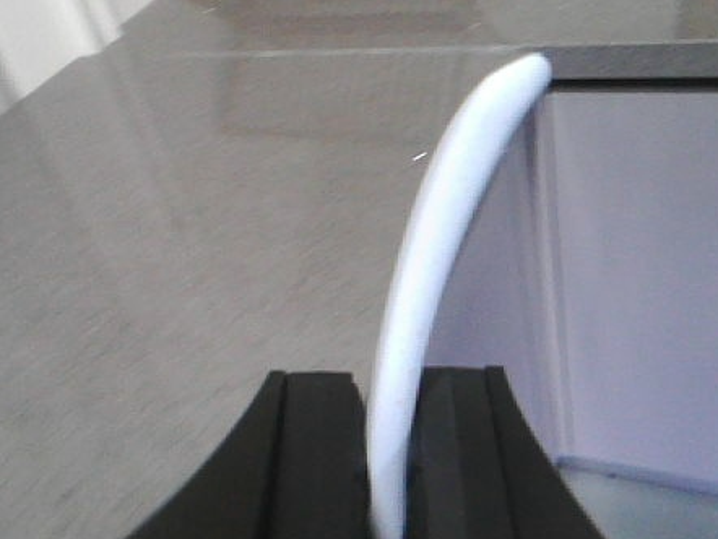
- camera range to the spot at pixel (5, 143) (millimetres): 937
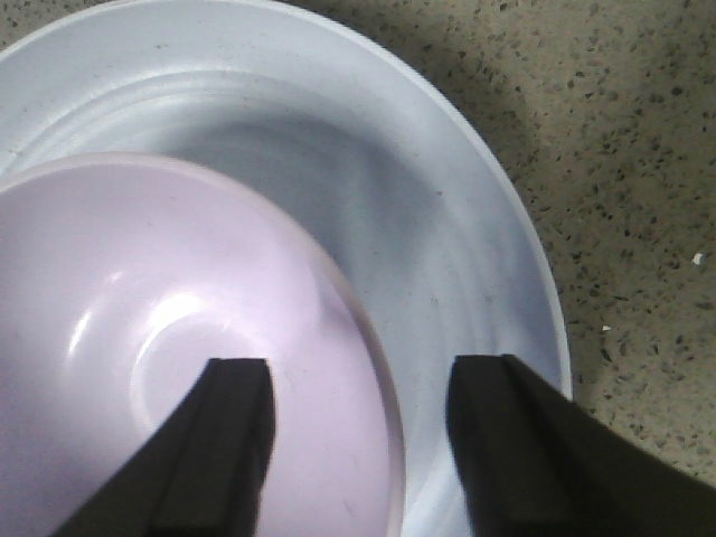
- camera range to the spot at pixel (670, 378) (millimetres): 159
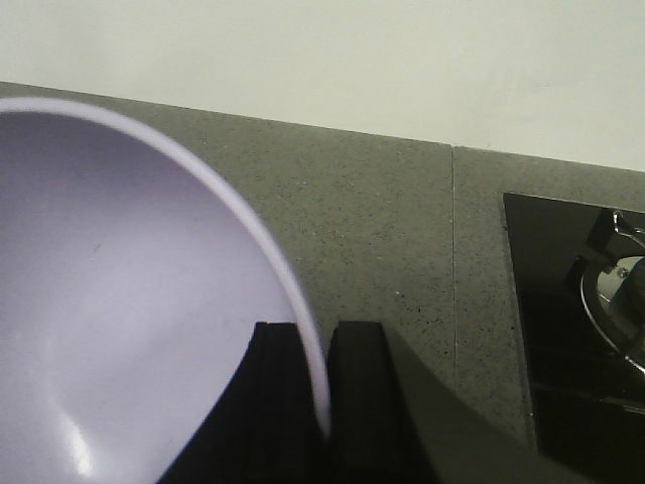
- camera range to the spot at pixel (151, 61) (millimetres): 705
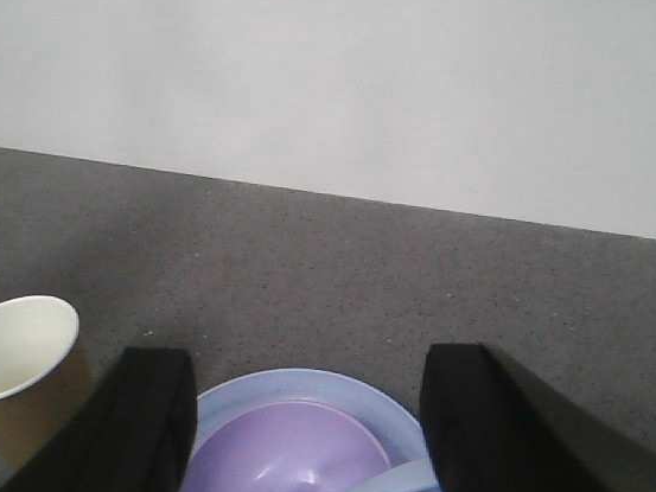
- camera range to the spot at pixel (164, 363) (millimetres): 100
